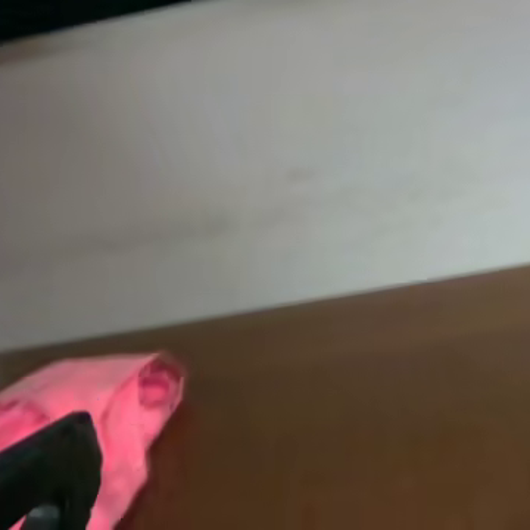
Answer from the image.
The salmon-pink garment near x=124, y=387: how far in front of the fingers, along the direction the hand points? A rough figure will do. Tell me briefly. The salmon-pink garment: 262 mm.
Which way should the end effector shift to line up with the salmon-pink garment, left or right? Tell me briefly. Left!
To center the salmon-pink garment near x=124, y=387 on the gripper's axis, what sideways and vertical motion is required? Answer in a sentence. You'd move 187 mm to the left and 212 mm down.
